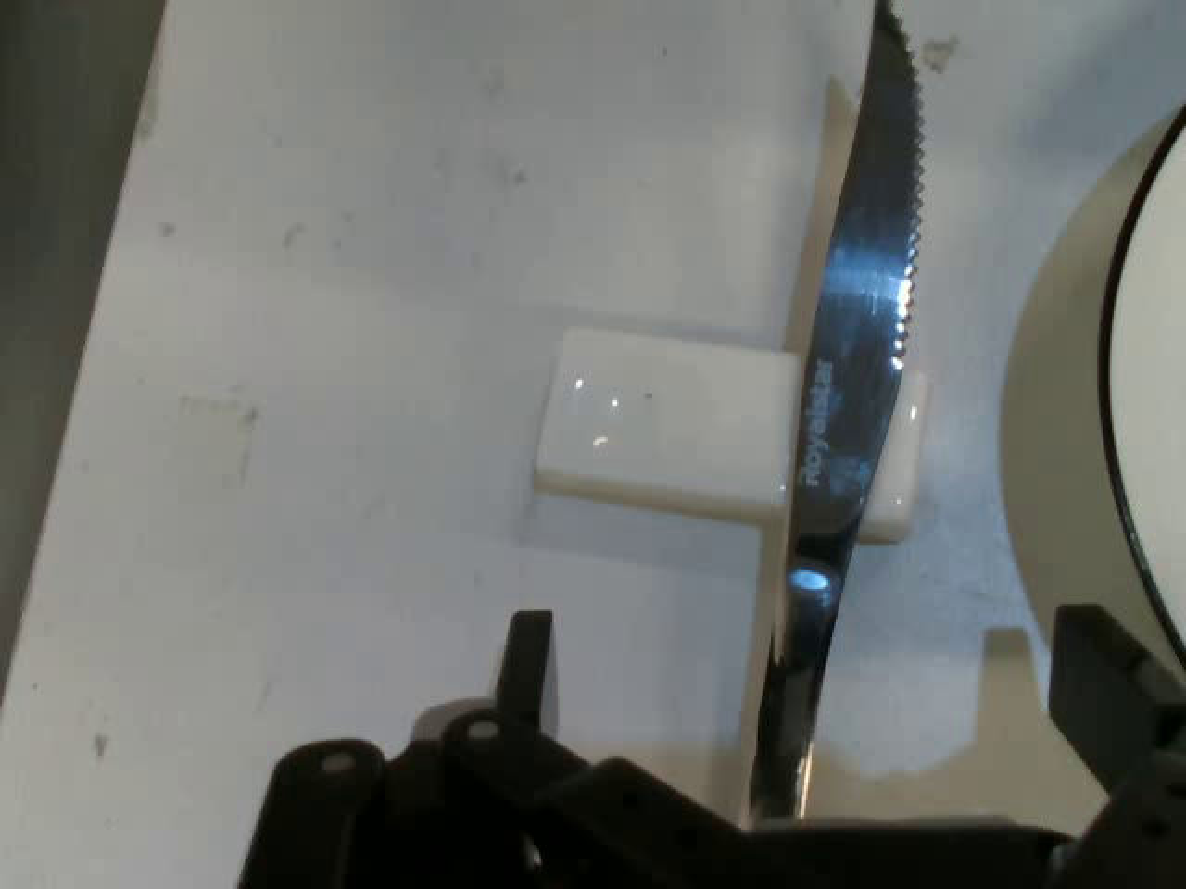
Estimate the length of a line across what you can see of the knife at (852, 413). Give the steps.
Actual span ≈ 1.6 cm
Opposite edges: (801, 406), (890, 419)
Span in pixels = sqrt((890 - 801)^2 + (419 - 406)^2) = 90 px
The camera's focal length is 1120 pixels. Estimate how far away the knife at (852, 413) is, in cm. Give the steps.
Distance = focal length * actual span / span in pixels = 1120 * 1.6 / 90 = 19.9 cm
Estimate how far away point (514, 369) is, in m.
0.242
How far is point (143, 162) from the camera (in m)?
0.266
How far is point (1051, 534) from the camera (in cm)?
21.6
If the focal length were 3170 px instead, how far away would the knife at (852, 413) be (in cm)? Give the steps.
Distance = focal length * actual span / span in pixels = 3170 * 1.6 / 90 = 56.4 cm
